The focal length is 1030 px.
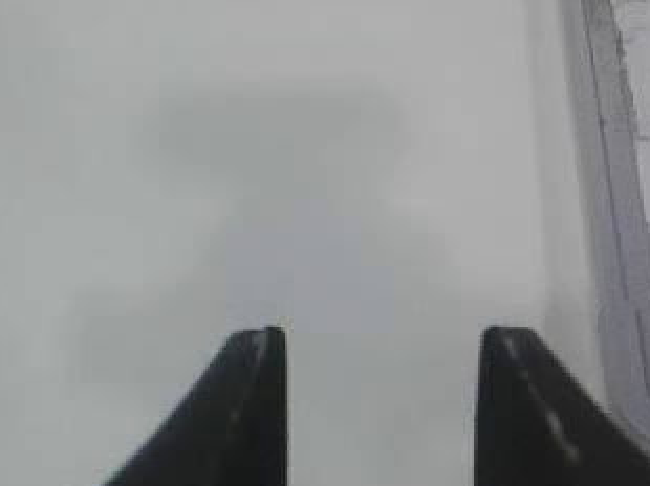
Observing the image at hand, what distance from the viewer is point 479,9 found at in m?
0.42

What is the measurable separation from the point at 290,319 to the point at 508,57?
141 millimetres

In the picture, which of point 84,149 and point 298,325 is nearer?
point 298,325

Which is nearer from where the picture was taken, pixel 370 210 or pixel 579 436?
pixel 579 436

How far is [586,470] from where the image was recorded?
8.8 centimetres

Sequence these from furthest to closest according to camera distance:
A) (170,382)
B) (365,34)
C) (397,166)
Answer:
(365,34)
(397,166)
(170,382)

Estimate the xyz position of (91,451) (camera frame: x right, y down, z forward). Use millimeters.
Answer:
(-73, 64, 335)

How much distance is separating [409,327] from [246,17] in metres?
0.17

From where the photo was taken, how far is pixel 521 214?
0.36m

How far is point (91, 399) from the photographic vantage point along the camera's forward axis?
1.133 feet

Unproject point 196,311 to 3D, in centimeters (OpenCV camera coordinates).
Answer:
(-4.4, 2.3, 35.8)

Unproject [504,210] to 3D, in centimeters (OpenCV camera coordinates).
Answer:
(6.4, -1.1, 36.5)

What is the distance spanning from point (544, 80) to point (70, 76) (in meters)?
0.20

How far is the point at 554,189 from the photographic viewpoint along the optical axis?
0.37 meters

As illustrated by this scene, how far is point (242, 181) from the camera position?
15.25 inches

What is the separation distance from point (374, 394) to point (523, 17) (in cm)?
17.5

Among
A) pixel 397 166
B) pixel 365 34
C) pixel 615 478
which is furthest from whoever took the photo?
pixel 365 34

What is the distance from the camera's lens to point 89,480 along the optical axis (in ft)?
1.08

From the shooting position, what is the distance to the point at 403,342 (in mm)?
342

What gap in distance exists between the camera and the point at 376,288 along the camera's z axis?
0.35 m

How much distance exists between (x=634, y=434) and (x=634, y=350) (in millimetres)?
26

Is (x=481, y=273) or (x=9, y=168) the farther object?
(x=9, y=168)

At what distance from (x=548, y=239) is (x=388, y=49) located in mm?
111
